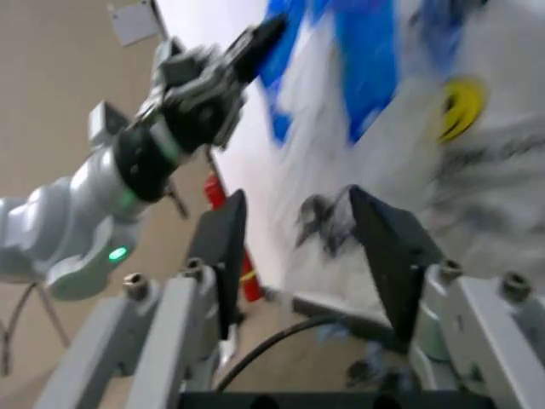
**Question:** Tell me: pixel (388, 360) or pixel (219, 174), which is nearer the camera? Tell me briefly.
**Answer:** Measured from the camera, the closer of pixel (388, 360) and pixel (219, 174) is pixel (388, 360).

**Question:** How far does pixel (452, 96) sit from pixel (123, 233)? A rough figure will do. Tell me briefly.
**Answer:** The distance of pixel (123, 233) from pixel (452, 96) is about 41 centimetres.

**Question:** Who is nearer to the camera, pixel (123, 233) or pixel (163, 92)? Tell me briefly.
**Answer:** Of pixel (163, 92) and pixel (123, 233), the one nearer the lens is pixel (163, 92).

**Question:** Can you tell me which is farther away, pixel (452, 96) or pixel (265, 286)? Tell me briefly.
**Answer:** Measured from the camera, the farther of pixel (452, 96) and pixel (265, 286) is pixel (265, 286).

**Question:** does the camera sit more than 42 centimetres from pixel (479, 95)
Reply YES or NO.
**Answer:** NO

**Question:** Straight-line distance, pixel (163, 92) to pixel (265, 286)? A rough figure will do. Tell me briefly.
**Answer:** A straight line from pixel (163, 92) to pixel (265, 286) would be 90 centimetres long.

